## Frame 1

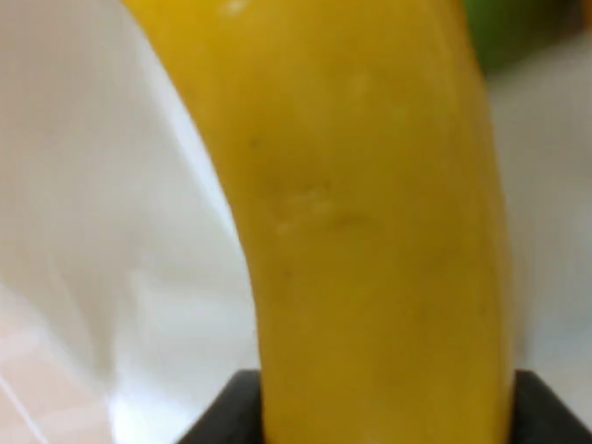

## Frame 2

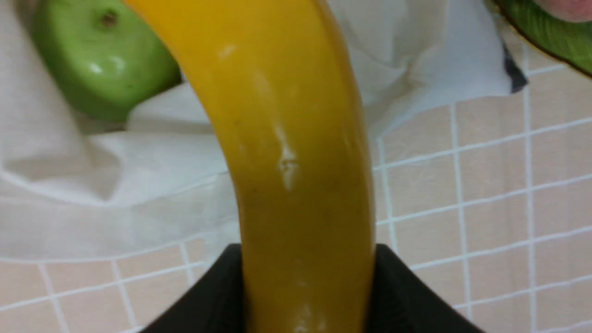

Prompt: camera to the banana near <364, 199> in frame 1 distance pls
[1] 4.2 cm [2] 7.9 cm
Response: 2

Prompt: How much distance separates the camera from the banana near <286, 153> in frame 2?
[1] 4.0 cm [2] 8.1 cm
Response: 2

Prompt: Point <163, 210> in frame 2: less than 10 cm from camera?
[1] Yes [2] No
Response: 2

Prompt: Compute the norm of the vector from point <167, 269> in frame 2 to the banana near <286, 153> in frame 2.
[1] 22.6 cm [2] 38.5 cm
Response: 1

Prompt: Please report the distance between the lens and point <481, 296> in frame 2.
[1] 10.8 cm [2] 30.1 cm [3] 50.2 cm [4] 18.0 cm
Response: 2

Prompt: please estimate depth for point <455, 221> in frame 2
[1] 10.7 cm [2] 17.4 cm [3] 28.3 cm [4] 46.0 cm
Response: 3

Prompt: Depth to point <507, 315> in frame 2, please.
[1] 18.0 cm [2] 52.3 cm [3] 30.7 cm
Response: 3

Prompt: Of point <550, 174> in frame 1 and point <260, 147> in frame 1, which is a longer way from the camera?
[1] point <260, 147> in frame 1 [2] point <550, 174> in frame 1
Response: 2

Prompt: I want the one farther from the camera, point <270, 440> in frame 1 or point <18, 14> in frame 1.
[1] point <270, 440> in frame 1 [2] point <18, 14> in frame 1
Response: 2

